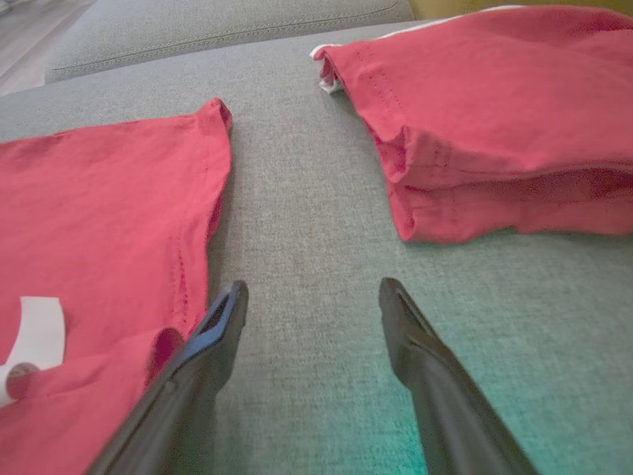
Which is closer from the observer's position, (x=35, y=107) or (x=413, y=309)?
(x=413, y=309)

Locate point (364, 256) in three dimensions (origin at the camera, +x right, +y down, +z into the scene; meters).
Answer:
(0.019, 0.008, 0.126)

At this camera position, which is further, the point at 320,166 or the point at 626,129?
the point at 320,166

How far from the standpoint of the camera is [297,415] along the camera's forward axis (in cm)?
9.5

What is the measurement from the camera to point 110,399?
0.289ft

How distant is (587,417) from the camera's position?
0.294 ft

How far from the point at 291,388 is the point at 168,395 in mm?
45

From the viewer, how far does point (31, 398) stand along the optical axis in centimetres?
8.8

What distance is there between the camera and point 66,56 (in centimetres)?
44.4

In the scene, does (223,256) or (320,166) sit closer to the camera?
(223,256)

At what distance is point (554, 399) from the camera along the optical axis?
0.093 metres

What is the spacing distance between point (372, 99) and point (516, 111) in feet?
0.191

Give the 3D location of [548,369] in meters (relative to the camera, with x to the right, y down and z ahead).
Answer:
(0.072, 0.041, 0.098)

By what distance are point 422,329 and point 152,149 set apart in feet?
0.534

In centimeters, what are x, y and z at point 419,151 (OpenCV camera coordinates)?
(3.5, -2.9, 11.5)

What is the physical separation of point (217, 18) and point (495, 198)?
45.4cm

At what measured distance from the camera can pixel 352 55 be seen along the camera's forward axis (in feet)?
0.523

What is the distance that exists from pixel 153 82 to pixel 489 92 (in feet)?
0.755

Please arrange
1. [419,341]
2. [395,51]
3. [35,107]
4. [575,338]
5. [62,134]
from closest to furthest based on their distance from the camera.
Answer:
[419,341] < [575,338] < [395,51] < [62,134] < [35,107]

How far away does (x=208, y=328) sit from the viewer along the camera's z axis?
8.3 centimetres

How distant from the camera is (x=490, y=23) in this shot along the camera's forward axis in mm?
158

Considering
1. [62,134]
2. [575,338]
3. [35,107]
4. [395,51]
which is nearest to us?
[575,338]
